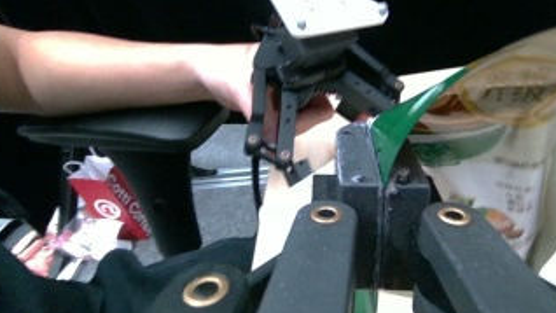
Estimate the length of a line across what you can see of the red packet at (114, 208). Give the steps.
Actual size ~ 29.5 cm
Opposite edges: (84, 160), (133, 238)
Size in the image = sqrt((133 - 84)**2 + (238 - 160)**2) = 92 px
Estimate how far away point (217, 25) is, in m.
1.122
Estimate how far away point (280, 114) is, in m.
0.253
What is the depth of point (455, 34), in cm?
97.6
